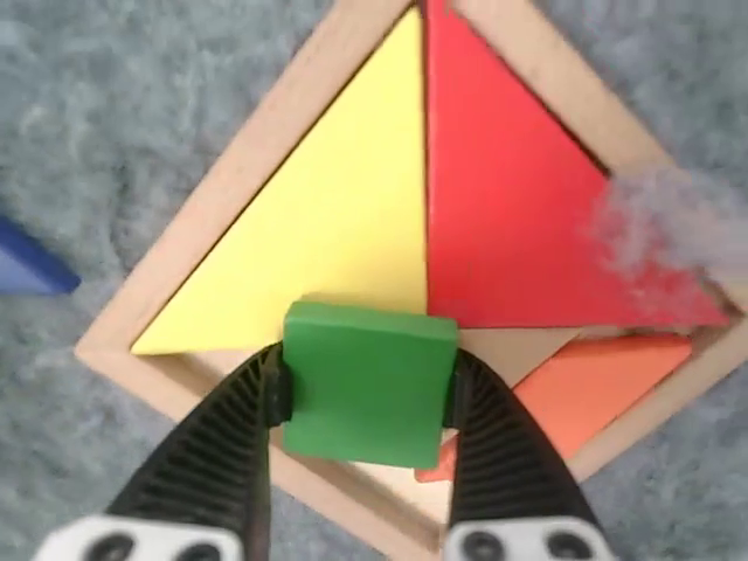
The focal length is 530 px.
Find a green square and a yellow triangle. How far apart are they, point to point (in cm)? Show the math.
Green square: pixel (372, 371), depth ≈ 11.3 cm
Yellow triangle: pixel (333, 228), depth ≈ 11.2 cm
Gap across the image ≈ 3.2 cm
Depth gap = 11.3 − 11.2 = 0.1 cm
Total distance = √(gap across the image² + depth gap²) = √(3.2² + 0.1²) = 3.2 cm
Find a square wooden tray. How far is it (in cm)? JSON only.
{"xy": [399, 514], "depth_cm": 15.1}
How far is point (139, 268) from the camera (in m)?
0.115
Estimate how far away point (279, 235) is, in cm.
11.3
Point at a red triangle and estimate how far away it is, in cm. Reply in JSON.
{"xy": [516, 256], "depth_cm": 11.6}
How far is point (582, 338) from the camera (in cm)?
13.2
